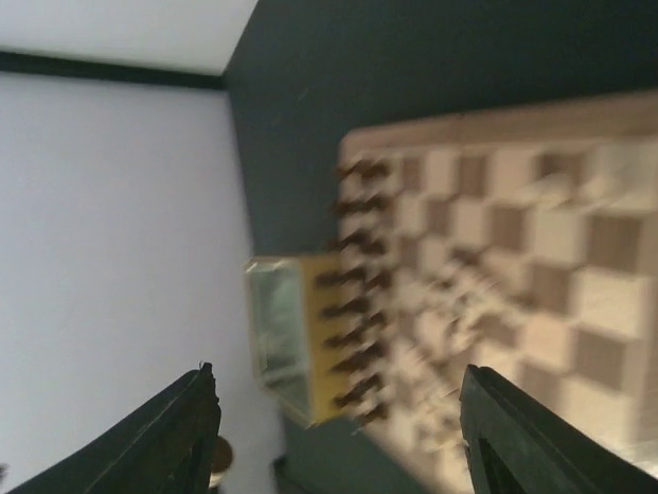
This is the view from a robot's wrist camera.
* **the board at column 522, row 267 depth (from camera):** 0.245 m
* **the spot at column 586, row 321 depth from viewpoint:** 0.216 m
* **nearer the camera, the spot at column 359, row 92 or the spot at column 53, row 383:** The spot at column 359, row 92
